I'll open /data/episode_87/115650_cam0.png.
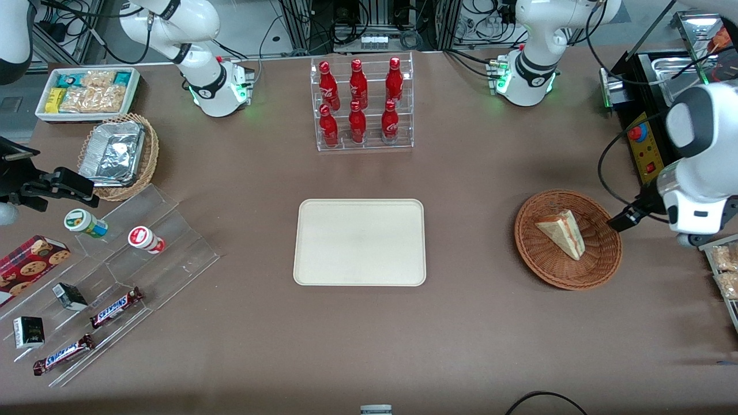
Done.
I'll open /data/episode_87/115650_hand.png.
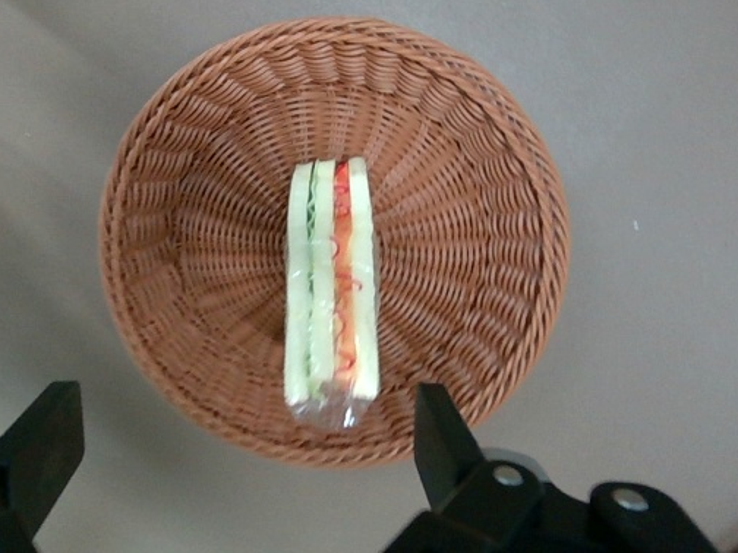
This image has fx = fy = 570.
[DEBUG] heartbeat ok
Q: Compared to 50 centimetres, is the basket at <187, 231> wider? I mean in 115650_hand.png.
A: no
